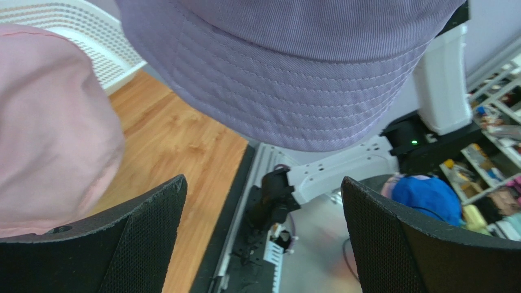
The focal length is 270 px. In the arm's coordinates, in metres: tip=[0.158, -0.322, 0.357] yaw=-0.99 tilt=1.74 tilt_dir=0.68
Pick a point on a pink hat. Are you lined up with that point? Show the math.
Pink hat: at (62, 138)
Where the gripper would land, going straight down: below the image
Error right in the image ≈ -0.123 m
Error up in the image ≈ 0.053 m
Image right, in the arm's axes = (cos(yaw), sin(yaw)) = (cos(-0.99), sin(-0.99)) = (0.549, -0.836)
Image up, in the arm's axes = (-sin(yaw), cos(yaw)) = (0.836, 0.549)
Move = error right · image right + error up · image up = -0.123 · (0.549, -0.836) + 0.053 · (0.836, 0.549) = (-0.023, 0.132) m
New position = tip + move = (0.158, -0.322) + (-0.023, 0.132) = (0.135, -0.190) m
Length of the move = √((-0.023)² + 0.132²) = 0.134 m
Lined up (within 0.02 m)? 0.134 ≥ 0.02, so no
